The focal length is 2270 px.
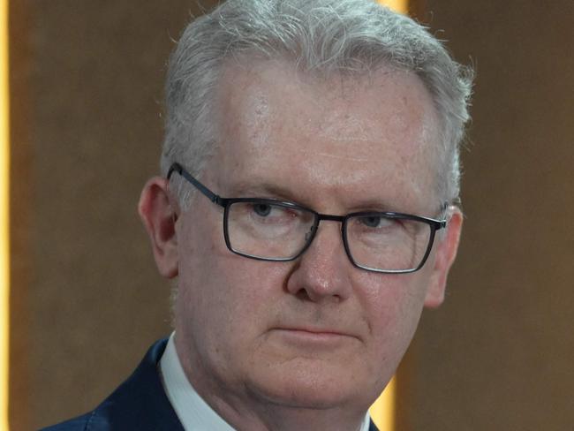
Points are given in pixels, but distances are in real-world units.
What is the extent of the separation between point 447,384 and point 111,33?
1.41 metres

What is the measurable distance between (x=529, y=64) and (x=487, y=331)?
0.76 m

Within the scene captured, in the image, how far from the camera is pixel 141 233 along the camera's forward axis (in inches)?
234

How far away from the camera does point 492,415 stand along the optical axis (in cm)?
637

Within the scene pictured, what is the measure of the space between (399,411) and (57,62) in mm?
1412

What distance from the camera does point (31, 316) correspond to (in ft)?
19.2

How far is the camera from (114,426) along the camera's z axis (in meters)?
3.14

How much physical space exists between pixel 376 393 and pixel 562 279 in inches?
125

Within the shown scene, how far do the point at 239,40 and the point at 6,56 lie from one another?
2695mm

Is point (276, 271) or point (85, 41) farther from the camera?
point (85, 41)

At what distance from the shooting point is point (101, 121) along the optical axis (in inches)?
231

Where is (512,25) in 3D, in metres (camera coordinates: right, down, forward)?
(0.62, -0.52, 6.20)

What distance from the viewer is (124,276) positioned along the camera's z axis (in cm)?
595

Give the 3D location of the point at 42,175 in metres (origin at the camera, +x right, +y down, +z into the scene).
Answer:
(-0.62, -0.10, 5.79)

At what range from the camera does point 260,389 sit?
294 centimetres

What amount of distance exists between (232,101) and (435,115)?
31cm

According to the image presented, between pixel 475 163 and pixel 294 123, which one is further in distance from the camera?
pixel 475 163

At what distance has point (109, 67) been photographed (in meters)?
5.88

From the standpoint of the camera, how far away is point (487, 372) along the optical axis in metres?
6.35

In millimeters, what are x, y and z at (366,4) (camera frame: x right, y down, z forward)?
(114, -301, 3242)
